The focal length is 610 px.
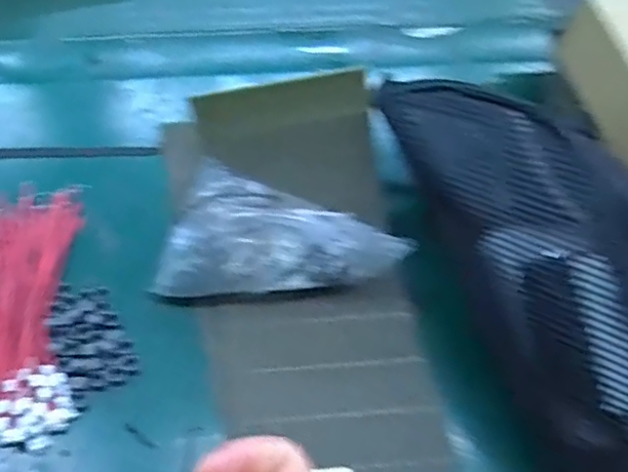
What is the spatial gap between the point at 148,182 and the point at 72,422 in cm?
18.1

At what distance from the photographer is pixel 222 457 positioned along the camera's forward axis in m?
0.238

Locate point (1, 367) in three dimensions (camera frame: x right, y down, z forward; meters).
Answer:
(-0.184, 0.078, 0.328)

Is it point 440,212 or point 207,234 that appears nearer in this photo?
point 207,234

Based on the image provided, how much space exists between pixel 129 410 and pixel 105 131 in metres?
0.220

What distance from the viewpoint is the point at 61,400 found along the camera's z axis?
332 mm

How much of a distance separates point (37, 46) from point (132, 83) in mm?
93

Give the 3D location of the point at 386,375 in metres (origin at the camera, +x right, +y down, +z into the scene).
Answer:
(0.039, 0.085, 0.392)

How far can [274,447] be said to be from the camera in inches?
9.84

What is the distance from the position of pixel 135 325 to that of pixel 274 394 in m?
0.095

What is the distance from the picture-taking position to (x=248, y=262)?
37.6 centimetres

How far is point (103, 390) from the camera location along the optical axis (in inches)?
13.60

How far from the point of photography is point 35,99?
0.453m

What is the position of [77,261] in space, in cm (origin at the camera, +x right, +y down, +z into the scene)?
(-15.8, 1.7, 38.2)

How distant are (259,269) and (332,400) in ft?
0.295

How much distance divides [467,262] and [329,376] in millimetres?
117

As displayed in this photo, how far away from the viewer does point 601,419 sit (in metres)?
0.386

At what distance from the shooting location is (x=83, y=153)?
0.437 m

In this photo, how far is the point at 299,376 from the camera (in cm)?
38.2

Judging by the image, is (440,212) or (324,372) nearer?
(324,372)
